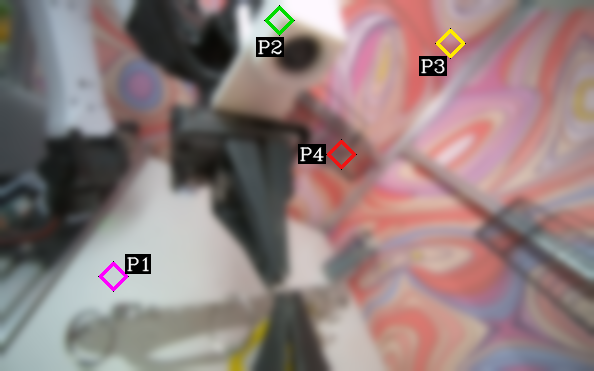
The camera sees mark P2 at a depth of 3.3 in.
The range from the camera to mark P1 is 12.8 in.
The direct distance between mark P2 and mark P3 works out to 33.9 in.
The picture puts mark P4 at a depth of 29.3 in.
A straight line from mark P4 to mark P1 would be 26.6 in long.
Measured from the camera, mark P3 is 26.0 in away.
